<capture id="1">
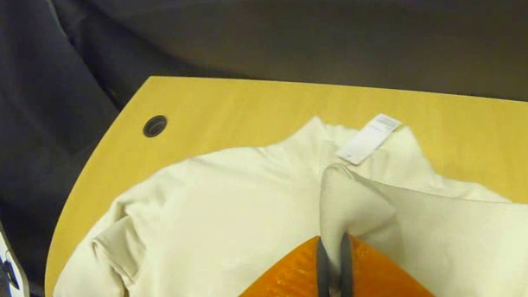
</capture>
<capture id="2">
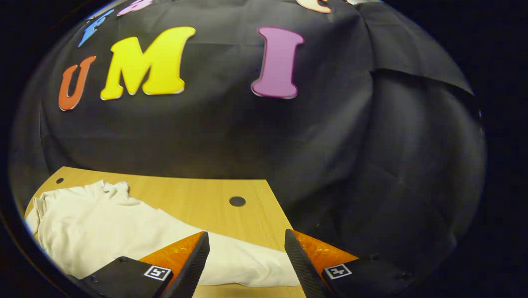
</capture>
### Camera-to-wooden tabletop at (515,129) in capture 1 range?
~28.4 cm.

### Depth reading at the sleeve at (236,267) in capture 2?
~24.3 cm.

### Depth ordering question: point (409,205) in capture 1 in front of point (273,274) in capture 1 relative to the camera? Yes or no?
No.

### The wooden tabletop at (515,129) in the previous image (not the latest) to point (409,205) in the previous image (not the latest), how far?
~23.9 cm.

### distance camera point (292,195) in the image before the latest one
~32.9 cm.

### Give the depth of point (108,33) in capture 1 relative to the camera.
~55.8 cm.

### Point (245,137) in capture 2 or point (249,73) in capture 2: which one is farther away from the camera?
Point (245,137) in capture 2.

